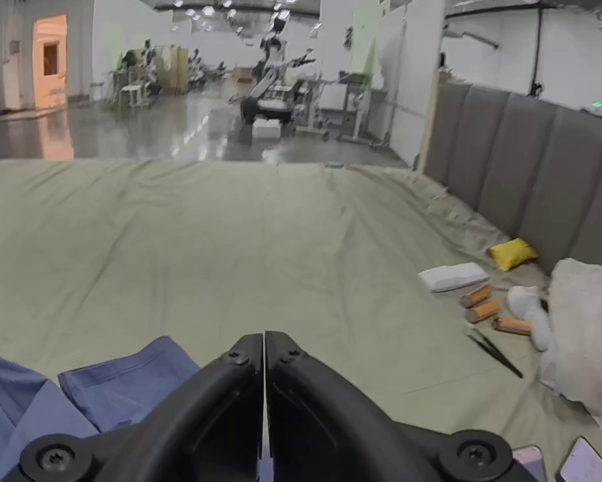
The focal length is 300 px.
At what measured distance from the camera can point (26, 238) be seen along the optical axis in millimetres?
394

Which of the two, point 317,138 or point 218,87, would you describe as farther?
point 218,87

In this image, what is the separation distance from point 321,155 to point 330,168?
6.683ft

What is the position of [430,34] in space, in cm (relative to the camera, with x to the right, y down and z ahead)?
(120.2, -175.6, 202.0)

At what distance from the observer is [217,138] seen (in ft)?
10.234

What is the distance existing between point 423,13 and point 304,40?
4.642 m

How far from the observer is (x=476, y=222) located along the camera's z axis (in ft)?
2.229

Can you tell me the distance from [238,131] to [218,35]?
4006 mm

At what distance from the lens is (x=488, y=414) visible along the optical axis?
269 millimetres

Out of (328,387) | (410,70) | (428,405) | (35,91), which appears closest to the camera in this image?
(328,387)

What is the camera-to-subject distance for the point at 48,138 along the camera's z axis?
9.083ft

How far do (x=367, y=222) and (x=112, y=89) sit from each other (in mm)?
6821

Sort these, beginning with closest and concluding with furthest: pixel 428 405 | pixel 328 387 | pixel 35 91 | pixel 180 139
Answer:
pixel 328 387, pixel 428 405, pixel 180 139, pixel 35 91

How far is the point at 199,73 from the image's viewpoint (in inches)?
221.55

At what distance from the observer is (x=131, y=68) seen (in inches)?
177.71

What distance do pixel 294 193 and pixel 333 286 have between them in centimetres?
34.0

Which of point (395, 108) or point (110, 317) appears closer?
point (110, 317)

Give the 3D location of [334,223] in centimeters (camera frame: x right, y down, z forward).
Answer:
(6.9, -3.5, 61.2)

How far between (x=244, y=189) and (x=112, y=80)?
21.589 ft

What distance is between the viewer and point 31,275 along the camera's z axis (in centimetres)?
32.9

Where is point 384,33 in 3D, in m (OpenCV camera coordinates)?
(1.168, -2.633, 3.110)

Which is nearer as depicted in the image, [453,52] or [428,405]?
[428,405]

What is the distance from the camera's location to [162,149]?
265.3 cm
